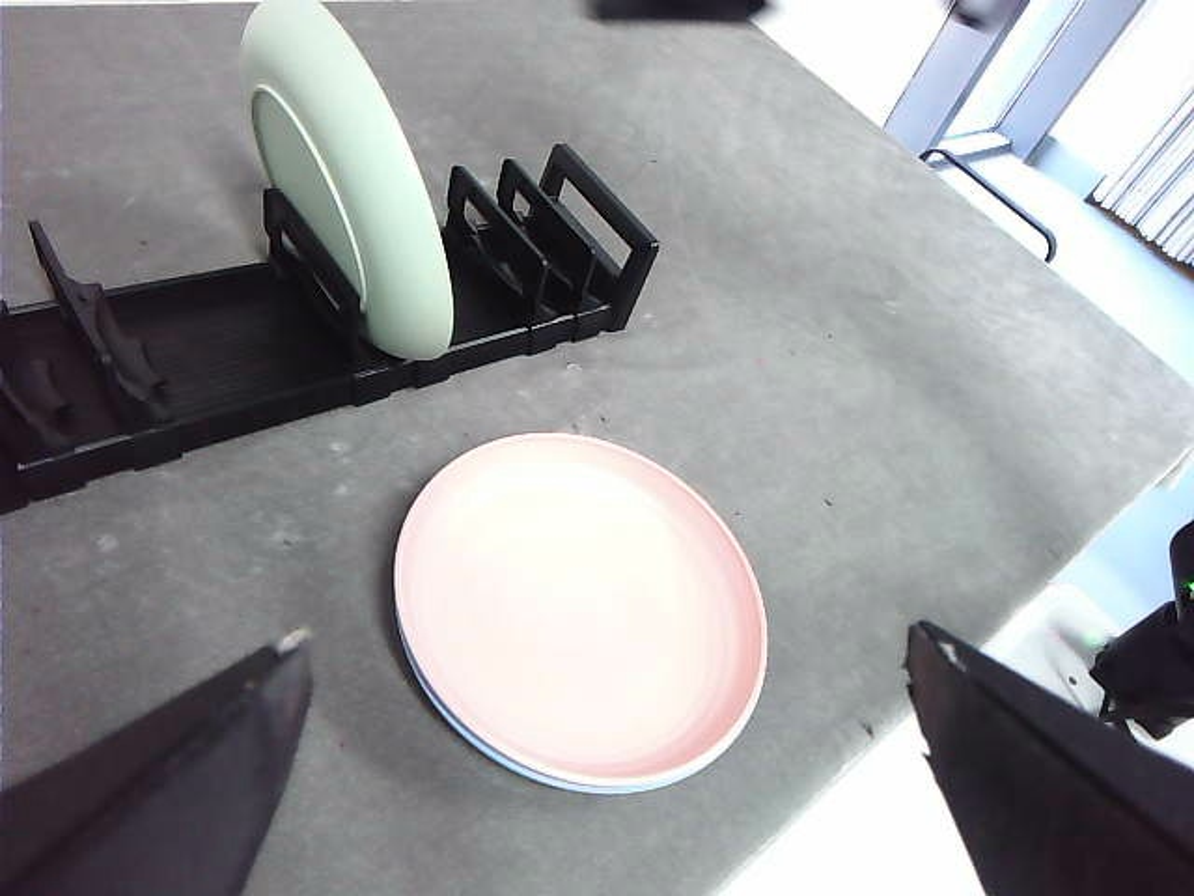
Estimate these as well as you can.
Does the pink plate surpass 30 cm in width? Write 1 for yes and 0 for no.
0
